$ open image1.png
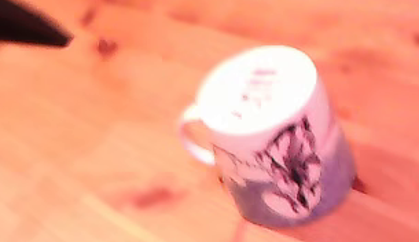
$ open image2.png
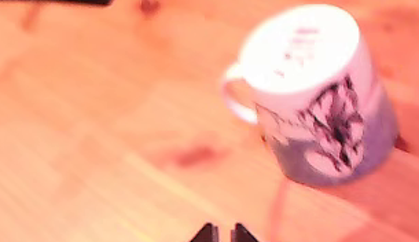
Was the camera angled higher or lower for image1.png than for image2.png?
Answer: Higher
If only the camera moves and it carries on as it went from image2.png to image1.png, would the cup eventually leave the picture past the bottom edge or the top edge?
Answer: The bottom edge
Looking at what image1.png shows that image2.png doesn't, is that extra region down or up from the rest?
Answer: Up
